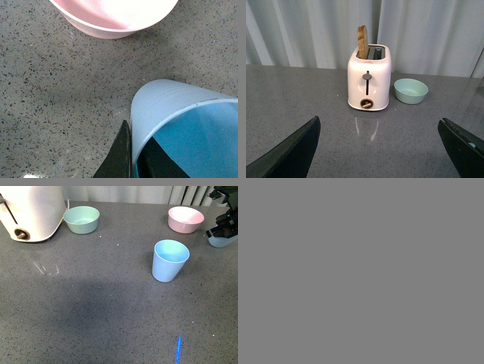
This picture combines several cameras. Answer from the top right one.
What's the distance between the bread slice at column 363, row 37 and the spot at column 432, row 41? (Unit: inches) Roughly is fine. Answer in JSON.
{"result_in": 15}

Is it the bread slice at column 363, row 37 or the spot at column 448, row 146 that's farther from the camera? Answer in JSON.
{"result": "bread slice at column 363, row 37"}

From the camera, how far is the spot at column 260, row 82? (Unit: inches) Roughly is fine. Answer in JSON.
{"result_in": 25}

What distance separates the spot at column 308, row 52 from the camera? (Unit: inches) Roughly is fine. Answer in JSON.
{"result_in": 29}

